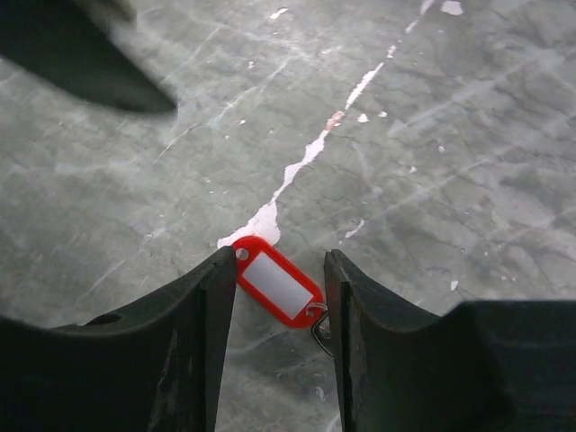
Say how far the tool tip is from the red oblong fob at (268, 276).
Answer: Roughly 14 millimeters
